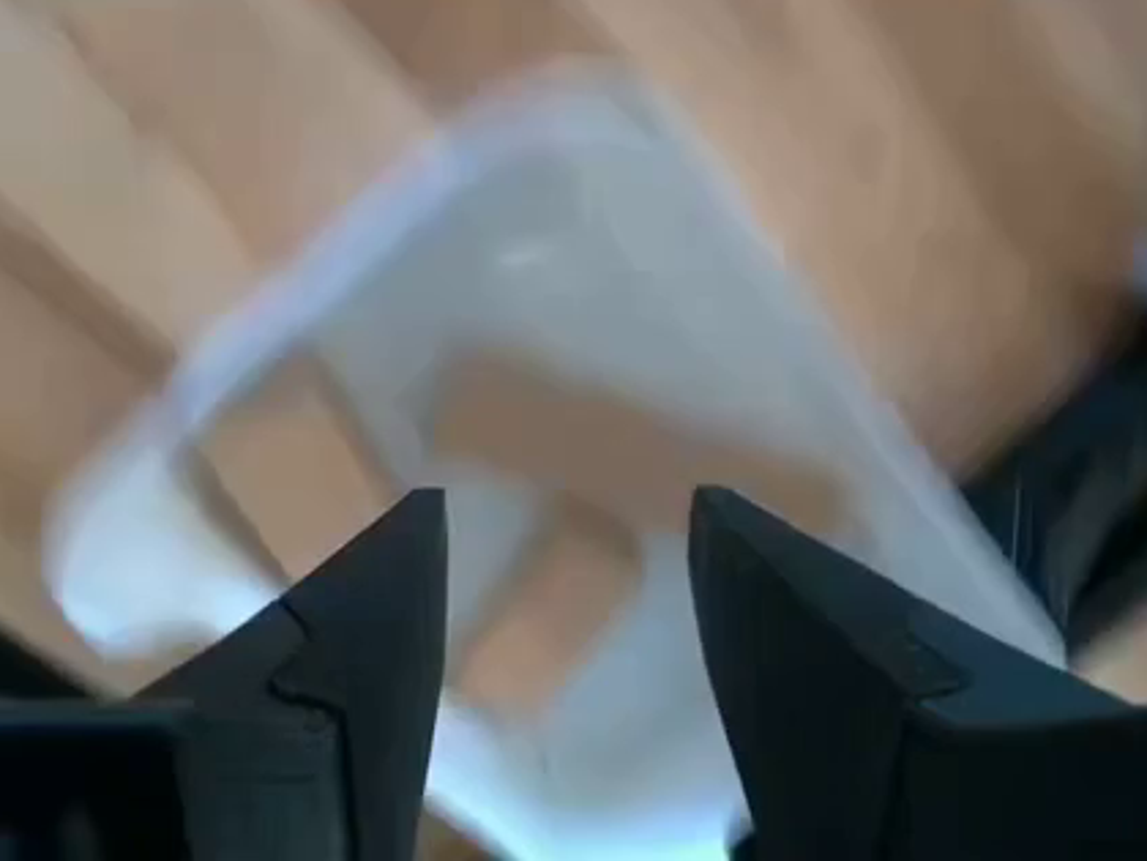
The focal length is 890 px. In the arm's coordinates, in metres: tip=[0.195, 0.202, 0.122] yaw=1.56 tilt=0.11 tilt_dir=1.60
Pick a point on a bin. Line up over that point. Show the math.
Bin: pixel (700, 261)
Where the gripper would land: (478, 265)
Error right in the picture ~ 0.062 m
Error up in the picture ~ 0.000 m
Picture right, in the arm's axes = (cos(yaw), sin(yaw)) = (cos(1.56), sin(1.56)) = (0.011, 1.000)
Picture up, in the arm's axes = (-sin(yaw), cos(yaw)) = (-1.000, 0.011)
Move = error right * picture right + error up * picture up = 0.062 * (0.011, 1.000) + 0.000 * (-1.000, 0.011) = (0.001, 0.062) m
Target = tip + move = (0.195, 0.202) + (0.001, 0.062) = (0.196, 0.264) m
Length of the move = sqrt(0.001**2 + 0.062**2) = 0.062 m
Lined up before the move (within 0.02 m)? 0.062 >= 0.02, so no
